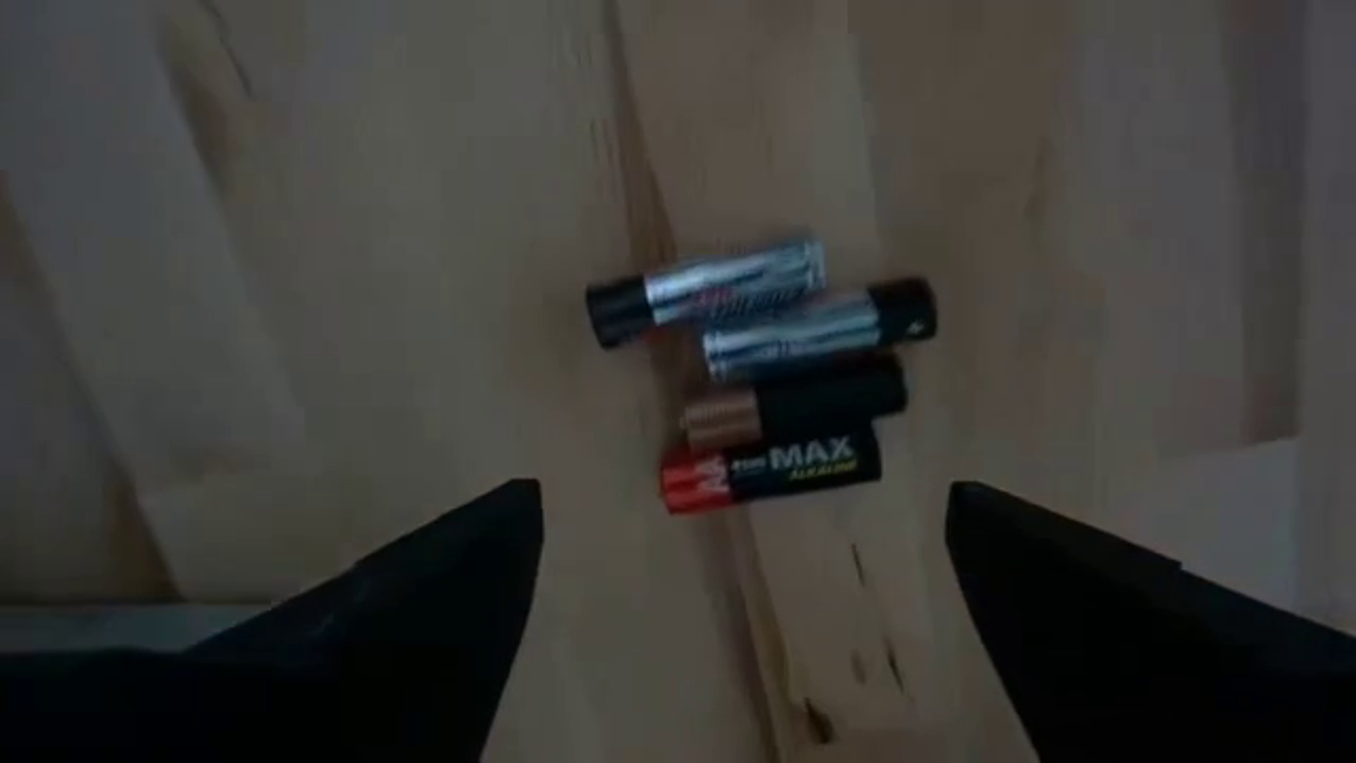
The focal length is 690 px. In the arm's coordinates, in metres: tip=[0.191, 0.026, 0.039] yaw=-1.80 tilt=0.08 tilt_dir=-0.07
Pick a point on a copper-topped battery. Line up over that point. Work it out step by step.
Copper-topped battery: pixel (850, 393)
Where the gripper would land: (734, 418)
Error right in the picture ≈ 0.024 m
Error up in the picture ≈ 0.006 m
Picture right, in the arm's axes = (cos(yaw), sin(yaw)) = (cos(-1.80), sin(-1.80)) = (-0.227, -0.974)
Picture up, in the arm's axes = (-sin(yaw), cos(yaw)) = (0.974, -0.227)
Move = error right × picture right + error up × picture up = 0.024 × (-0.227, -0.974) + 0.006 × (0.974, -0.227) = (0.000, -0.025) m
Target = tip + move = (0.191, 0.026) + (0.000, -0.025) = (0.191, 0.001) m
Distance to move = √(0.000² + (-0.025)²) = 0.025 m
Lined up before moving (within 0.02 m)? 0.025 ≥ 0.02, so no
